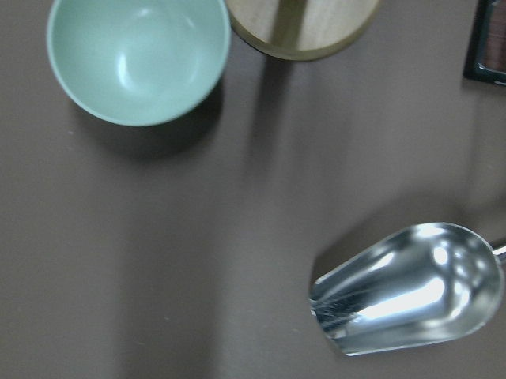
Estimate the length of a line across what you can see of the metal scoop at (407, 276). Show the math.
Physical size ≈ 9.8 cm
Edge pixels: (400, 231), (419, 345)
Size in the image = sqrt((419 - 400)^2 + (345 - 231)^2) = 116 px
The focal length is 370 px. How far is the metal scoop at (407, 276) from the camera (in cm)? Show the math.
Distance from the camera = focal length * physical size / size in the image = 370 * 9.8 / 116 = 31.3 cm
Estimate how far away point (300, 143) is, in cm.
32.5
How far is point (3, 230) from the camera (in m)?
0.326
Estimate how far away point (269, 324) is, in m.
0.325
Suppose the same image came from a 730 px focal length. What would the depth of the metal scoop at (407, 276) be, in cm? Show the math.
Distance from the camera = focal length * physical size / size in the image = 730 * 9.8 / 116 = 61.7 cm
